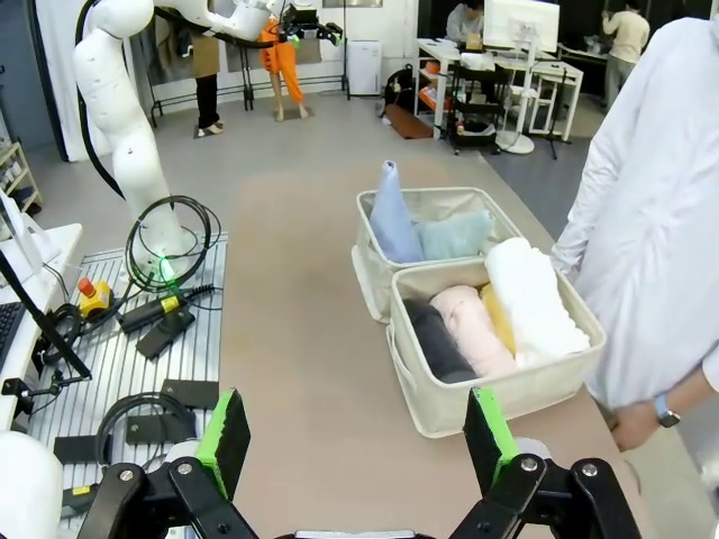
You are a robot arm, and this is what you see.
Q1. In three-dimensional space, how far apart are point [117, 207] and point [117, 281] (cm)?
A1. I'd say 203.5 cm.

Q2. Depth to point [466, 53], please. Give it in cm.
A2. Around 266.7 cm.

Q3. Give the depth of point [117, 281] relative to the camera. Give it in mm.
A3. I'd estimate 973 mm.

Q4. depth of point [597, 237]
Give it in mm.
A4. Maybe 677 mm.

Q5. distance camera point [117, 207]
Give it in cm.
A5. 258.8 cm, roughly.

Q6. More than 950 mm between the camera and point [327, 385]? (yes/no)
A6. no

